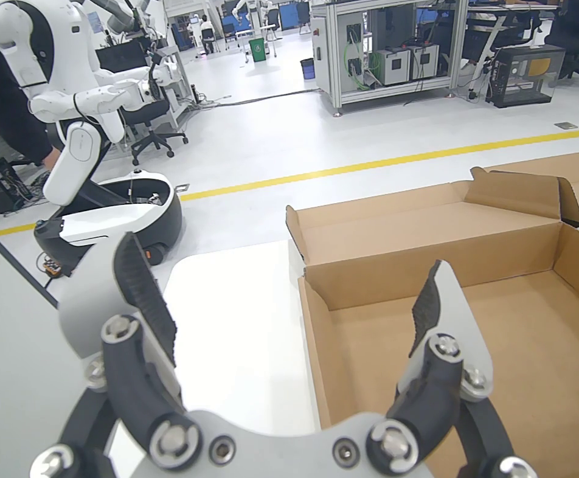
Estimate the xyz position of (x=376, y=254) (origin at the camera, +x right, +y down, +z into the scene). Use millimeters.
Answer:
(100, 18, 337)

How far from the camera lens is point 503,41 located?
8.499 ft

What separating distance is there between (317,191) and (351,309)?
1603 mm

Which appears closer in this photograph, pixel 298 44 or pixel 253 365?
pixel 253 365

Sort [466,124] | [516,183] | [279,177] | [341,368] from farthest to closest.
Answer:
1. [466,124]
2. [279,177]
3. [516,183]
4. [341,368]

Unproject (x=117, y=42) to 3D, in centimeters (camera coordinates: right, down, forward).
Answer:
(-175.6, -201.5, 288.2)

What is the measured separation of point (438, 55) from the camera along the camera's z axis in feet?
8.824

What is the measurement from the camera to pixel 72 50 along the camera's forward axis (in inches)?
43.94

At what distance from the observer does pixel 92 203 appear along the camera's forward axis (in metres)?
1.521

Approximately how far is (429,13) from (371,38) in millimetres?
904

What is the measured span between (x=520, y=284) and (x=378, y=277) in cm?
17.3

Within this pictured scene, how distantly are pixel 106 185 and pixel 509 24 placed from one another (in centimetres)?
355.7

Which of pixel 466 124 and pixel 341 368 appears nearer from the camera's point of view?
pixel 341 368

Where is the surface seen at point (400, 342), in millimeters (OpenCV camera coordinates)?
(120, 111, 312)

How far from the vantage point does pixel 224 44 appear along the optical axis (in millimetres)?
6004

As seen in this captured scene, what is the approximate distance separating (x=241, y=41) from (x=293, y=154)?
5082 mm

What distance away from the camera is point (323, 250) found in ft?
1.276

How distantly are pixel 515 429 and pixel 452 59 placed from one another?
3363 millimetres

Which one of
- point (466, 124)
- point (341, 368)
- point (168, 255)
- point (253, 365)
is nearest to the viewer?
point (341, 368)

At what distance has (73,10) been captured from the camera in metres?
1.125

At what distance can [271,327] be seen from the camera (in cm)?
36.7

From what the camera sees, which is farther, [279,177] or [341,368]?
[279,177]

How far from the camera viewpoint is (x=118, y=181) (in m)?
1.684
